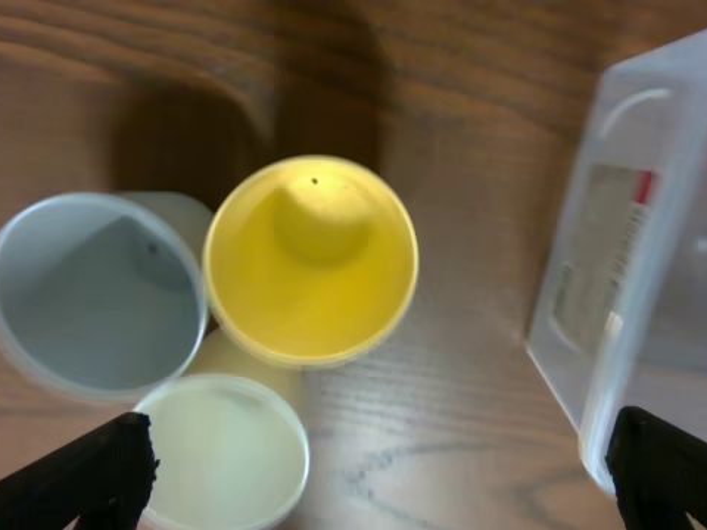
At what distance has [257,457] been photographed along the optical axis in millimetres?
205

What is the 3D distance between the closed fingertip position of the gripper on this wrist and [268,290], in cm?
12.9

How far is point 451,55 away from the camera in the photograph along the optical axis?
231 millimetres

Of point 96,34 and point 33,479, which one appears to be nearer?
point 33,479

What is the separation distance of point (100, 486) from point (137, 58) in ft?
0.687

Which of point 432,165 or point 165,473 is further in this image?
point 432,165

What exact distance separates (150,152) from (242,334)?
0.120 metres

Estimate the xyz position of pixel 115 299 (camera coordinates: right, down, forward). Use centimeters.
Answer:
(-11.8, 1.7, 24.1)

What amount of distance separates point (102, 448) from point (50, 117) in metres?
0.213

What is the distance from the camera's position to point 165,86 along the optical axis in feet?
0.763

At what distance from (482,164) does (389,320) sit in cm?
11.1

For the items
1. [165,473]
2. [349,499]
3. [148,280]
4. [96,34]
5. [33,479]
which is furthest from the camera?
[349,499]

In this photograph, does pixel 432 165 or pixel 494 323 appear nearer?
pixel 432 165

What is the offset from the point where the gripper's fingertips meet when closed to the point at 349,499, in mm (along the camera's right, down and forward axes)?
(-5, 116, 209)

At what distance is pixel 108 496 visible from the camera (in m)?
0.083

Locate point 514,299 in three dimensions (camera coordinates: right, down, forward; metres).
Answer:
(0.092, 0.020, 0.268)

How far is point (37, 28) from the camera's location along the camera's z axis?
22.5cm

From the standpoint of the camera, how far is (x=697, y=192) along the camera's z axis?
25.1 cm

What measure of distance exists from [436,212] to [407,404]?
116mm

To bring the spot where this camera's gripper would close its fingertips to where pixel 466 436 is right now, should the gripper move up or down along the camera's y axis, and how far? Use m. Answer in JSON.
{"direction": "down", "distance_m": 0.072}

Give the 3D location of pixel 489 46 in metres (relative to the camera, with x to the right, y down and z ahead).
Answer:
(0.067, -0.107, 0.230)

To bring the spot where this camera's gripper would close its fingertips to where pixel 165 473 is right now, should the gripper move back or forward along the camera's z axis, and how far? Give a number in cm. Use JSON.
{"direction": "forward", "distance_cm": 10.5}

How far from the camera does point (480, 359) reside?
0.913 feet

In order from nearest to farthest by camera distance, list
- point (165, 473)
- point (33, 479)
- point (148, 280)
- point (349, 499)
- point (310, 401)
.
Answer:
point (33, 479) < point (165, 473) < point (148, 280) < point (310, 401) < point (349, 499)

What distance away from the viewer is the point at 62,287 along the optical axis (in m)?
0.209

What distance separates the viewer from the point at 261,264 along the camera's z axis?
0.222 metres

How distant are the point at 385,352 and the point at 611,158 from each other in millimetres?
160
